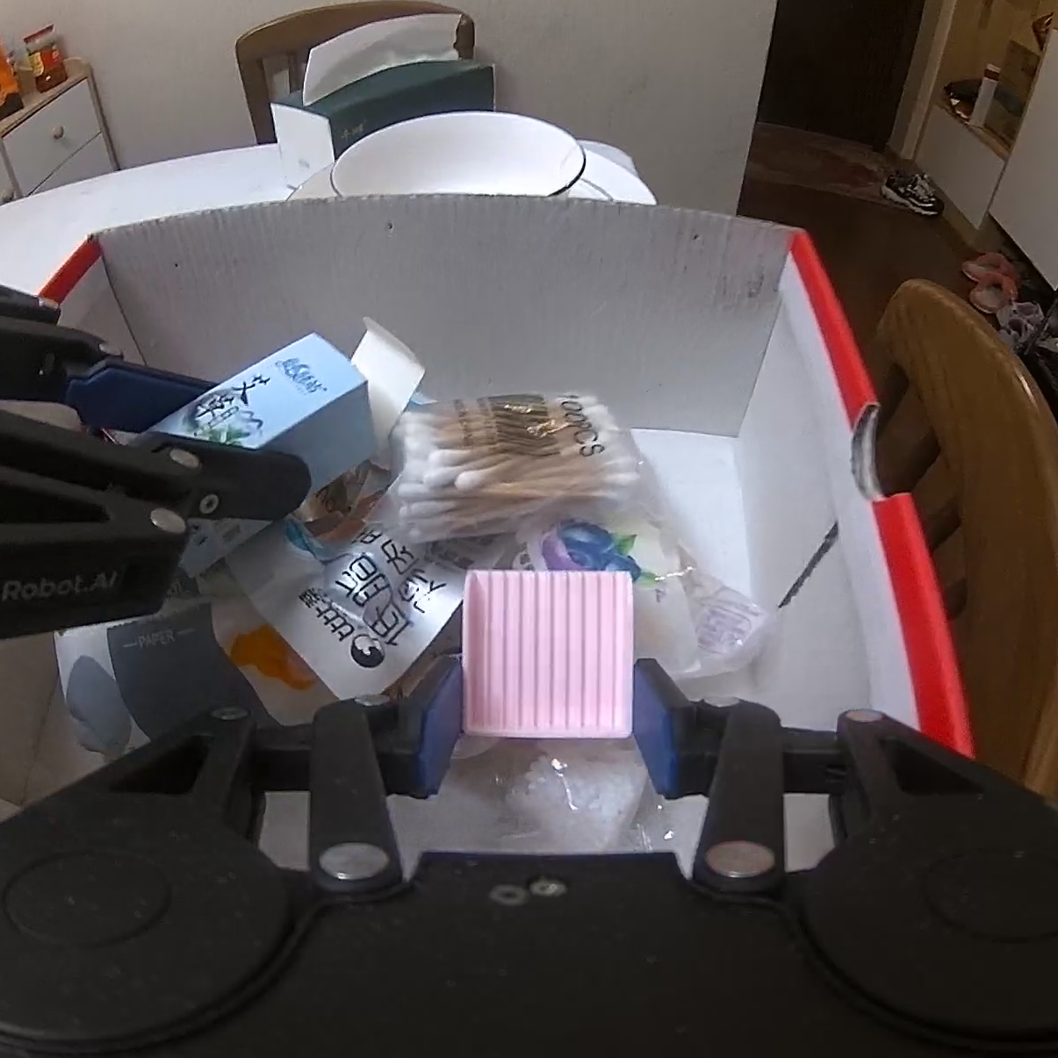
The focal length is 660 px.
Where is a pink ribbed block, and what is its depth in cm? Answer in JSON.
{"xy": [548, 652], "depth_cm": 15.1}
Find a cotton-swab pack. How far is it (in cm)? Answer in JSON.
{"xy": [520, 464], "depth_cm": 18.2}
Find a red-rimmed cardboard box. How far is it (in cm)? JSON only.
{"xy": [896, 535], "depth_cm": 12.9}
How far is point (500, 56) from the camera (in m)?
0.913
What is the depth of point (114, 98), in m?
0.872
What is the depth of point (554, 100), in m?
0.987
